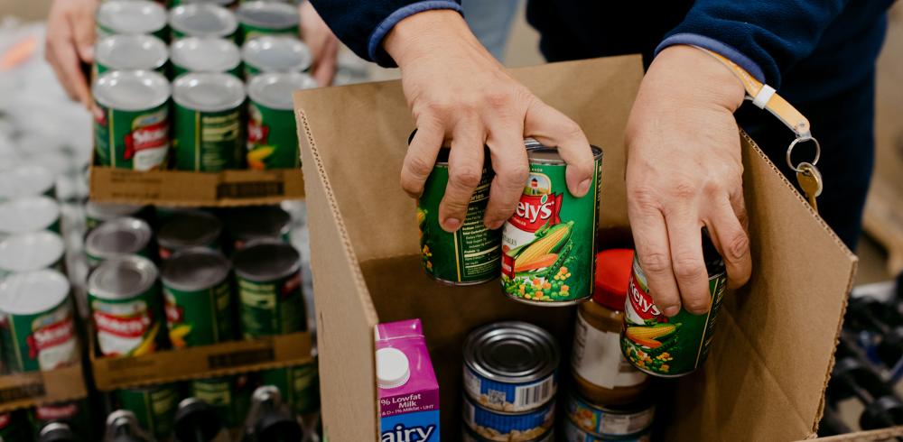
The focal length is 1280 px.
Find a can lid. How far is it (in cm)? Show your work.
Location: (511, 352)
Edges: (464, 348), (559, 355)
Size in pixels = sqrt((559 - 464)^2 + (355 - 348)^2) = 95 px
Actual size ≈ 8.3 cm
Depth = focal length * actual size / size in pixels = 1280 * 8.3 / 95 = 111.8 cm
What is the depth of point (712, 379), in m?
1.071
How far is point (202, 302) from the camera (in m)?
1.278
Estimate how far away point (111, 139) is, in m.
1.218
